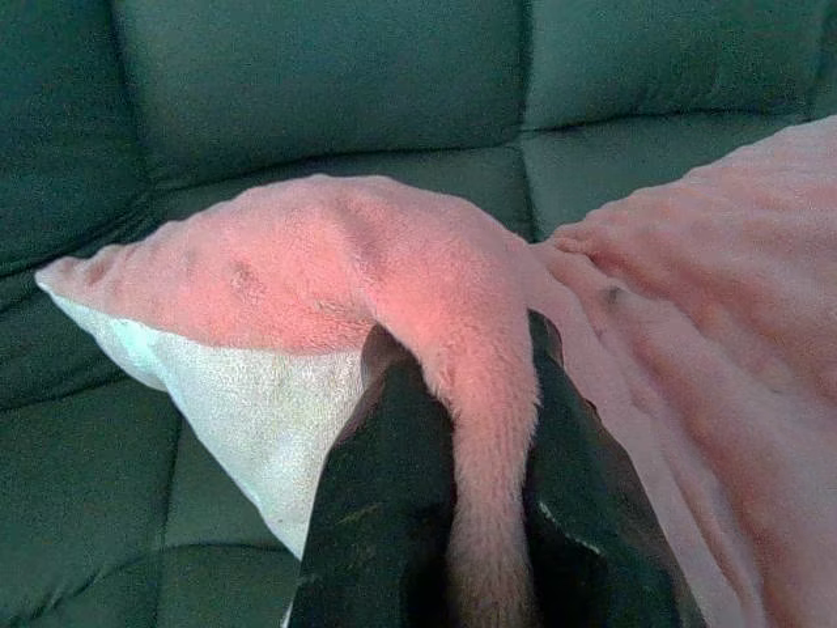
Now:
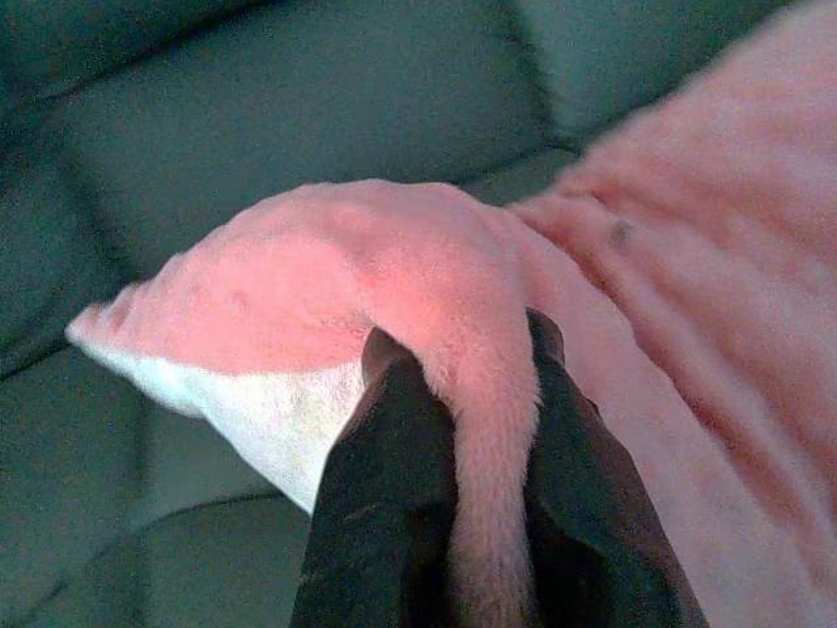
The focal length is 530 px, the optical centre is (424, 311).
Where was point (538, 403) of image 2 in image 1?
on the gripper
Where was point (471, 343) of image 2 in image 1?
moved
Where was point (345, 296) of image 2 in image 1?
moved
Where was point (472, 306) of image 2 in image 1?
moved
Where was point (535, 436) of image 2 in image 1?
on the gripper
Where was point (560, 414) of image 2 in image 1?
on the gripper
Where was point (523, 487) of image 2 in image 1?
on the gripper
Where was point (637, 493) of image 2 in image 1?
on the gripper
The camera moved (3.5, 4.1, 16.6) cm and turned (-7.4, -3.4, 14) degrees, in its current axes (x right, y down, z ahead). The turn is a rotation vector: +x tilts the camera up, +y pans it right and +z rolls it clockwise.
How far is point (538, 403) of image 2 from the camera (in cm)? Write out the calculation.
In image 1: it moves with the camera, so can't triangulate
Estimated depth ≈ 6.4 cm
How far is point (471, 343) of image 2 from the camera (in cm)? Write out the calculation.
In image 1: it moved, so can't triangulate
Estimated depth ≈ 6.8 cm
